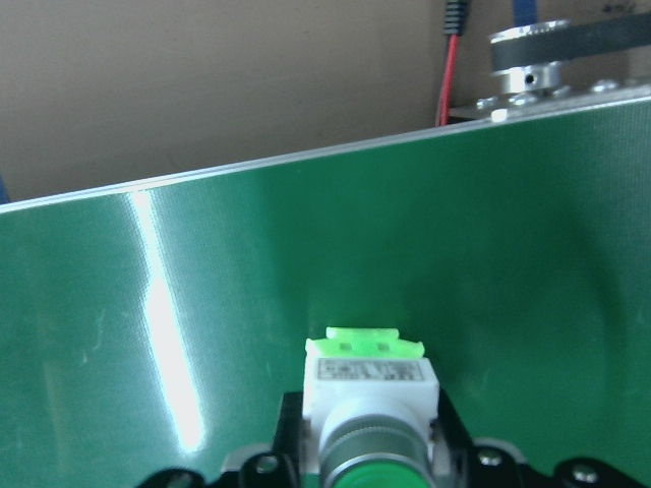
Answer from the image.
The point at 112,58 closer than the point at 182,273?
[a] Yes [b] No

[b]

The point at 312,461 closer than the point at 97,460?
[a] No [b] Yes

[b]

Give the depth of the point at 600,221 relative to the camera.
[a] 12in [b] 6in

[b]

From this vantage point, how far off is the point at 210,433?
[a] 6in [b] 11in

[a]

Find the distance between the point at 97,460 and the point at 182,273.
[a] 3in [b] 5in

[a]

